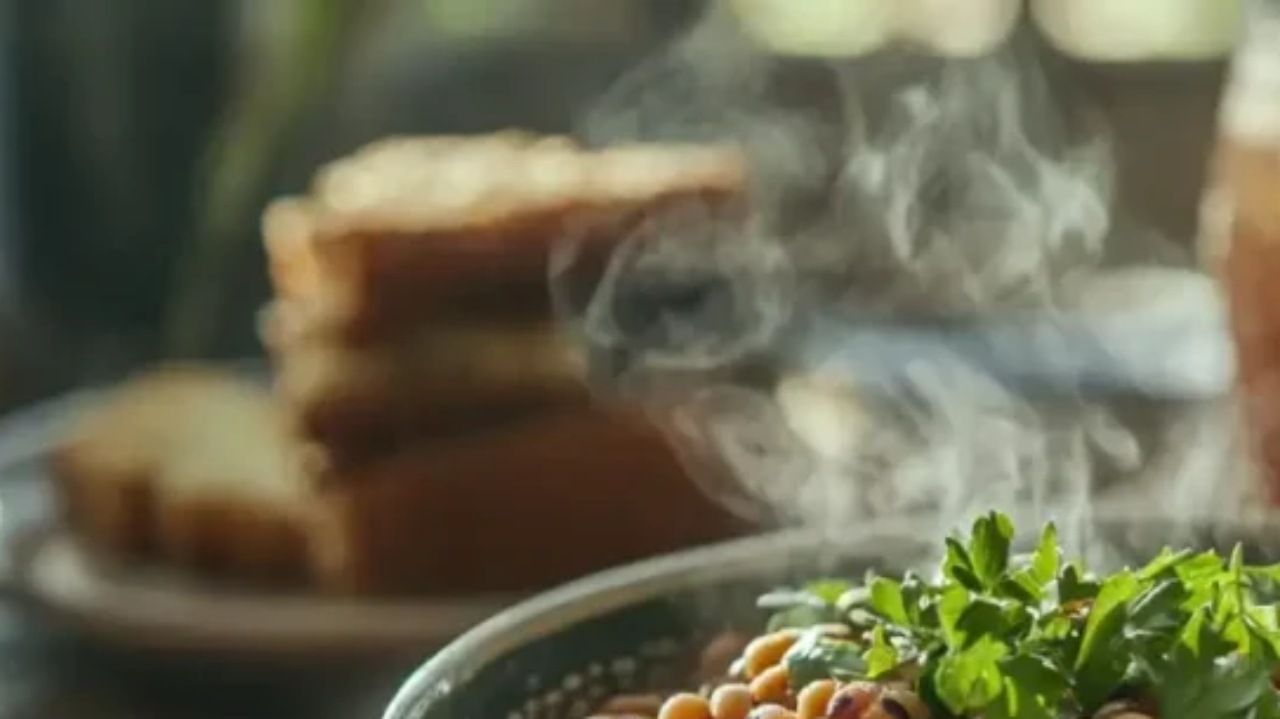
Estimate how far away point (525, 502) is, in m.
0.84
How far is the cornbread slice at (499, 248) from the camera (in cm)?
92.2
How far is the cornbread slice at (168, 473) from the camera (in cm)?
81.4
